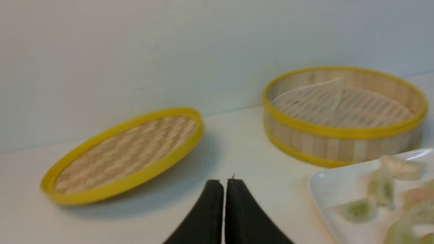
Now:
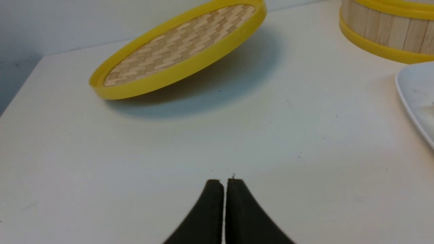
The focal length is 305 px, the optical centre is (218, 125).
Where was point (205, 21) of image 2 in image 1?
[153, 127]
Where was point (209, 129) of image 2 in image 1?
[155, 231]
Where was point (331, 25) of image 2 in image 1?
[259, 130]
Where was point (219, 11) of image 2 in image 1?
[164, 119]
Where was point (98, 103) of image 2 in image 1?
[45, 206]
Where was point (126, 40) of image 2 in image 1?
[76, 138]
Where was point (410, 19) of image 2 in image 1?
[314, 134]
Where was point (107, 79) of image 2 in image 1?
[58, 181]
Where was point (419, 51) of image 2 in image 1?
[324, 158]
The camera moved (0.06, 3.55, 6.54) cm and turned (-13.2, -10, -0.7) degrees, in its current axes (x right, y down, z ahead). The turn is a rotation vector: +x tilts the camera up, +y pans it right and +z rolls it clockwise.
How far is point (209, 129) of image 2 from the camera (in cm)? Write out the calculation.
Match in image 1: (155, 231)
Lens distortion: small
With the camera's turn undone = (155, 231) rotated by (13.2, 10, 0.7) degrees = (210, 155)
Shift in y = 155 - 129 = 26 px
Pixels from centre = 155 - 125 = 30 px
Depth = (focal length * move down - pixels from centre * move ahead) / shift = (305 * 3.55 - 30 * 6.54) / 26 = (1082.75 - 196.2) / 26 = 886.55 / 26 = 34.1 cm
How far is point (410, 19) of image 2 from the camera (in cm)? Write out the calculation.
Match in image 1: (314, 134)
Lens distortion: small
With the camera's turn undone = (314, 134) rotated by (13.2, 10, 0.7) degrees = (380, 62)
Shift in y = 62 - 19 = 43 px
Pixels from centre = 62 - 125 = -63 px
Depth = (focal length * move down - pixels from centre * move ahead) / shift = (305 * 3.55 - (-63) * 6.54) / 43 = (1082.75 - (-412.02)) / 43 = 1494.77 / 43 = 34.8 cm
